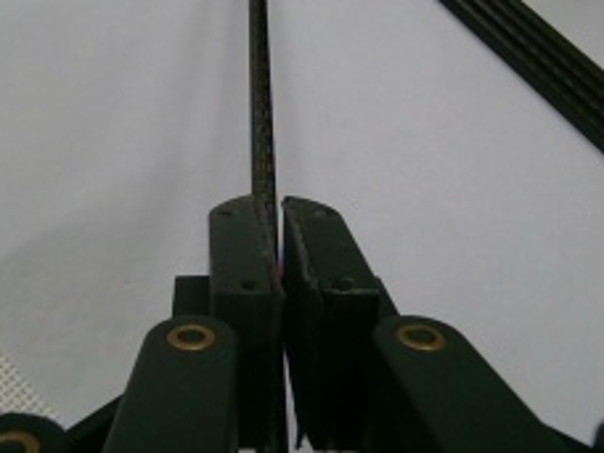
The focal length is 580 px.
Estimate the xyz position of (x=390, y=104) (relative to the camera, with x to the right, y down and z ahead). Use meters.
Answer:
(0.025, -0.036, 0.175)

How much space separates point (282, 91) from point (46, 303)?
0.284ft

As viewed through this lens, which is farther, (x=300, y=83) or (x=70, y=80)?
(x=300, y=83)

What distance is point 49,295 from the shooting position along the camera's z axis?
0.13 metres

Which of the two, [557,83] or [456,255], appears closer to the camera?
[456,255]

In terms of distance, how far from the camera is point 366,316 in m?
0.08

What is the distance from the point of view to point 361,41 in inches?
7.08

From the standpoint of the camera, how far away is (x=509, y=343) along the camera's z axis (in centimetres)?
16.0

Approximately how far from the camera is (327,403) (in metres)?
0.08

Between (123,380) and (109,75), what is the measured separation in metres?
0.08

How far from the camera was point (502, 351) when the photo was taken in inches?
6.22

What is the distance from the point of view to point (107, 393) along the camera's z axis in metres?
0.12

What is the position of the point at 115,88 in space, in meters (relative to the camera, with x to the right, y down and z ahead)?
(-0.051, -0.037, 0.150)

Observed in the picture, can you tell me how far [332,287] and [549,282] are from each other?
11.2 cm

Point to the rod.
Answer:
[260,56]

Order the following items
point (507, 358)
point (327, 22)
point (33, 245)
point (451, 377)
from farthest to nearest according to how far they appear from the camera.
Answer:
1. point (327, 22)
2. point (507, 358)
3. point (33, 245)
4. point (451, 377)

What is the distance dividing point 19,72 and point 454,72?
0.423 feet

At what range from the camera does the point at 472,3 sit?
7.66 inches
